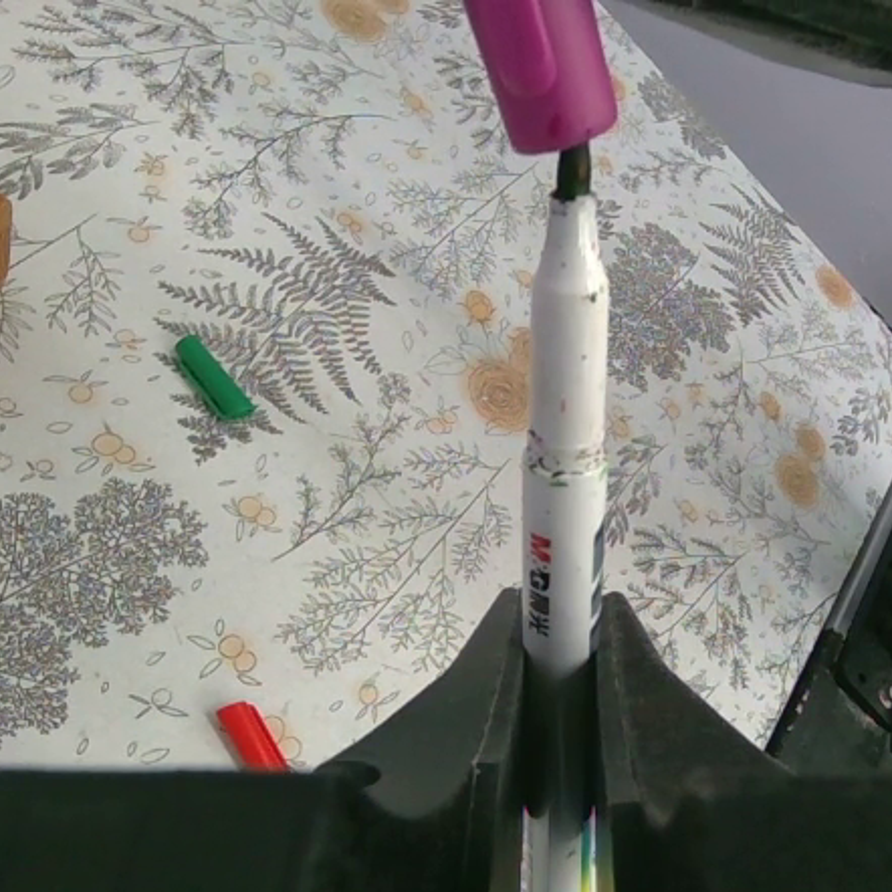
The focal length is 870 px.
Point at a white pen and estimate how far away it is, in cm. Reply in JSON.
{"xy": [570, 283], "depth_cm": 8.6}
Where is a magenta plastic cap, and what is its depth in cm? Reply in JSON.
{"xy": [539, 41], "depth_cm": 7.5}
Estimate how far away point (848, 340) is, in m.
0.690
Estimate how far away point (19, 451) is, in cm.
32.9
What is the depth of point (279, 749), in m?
0.337
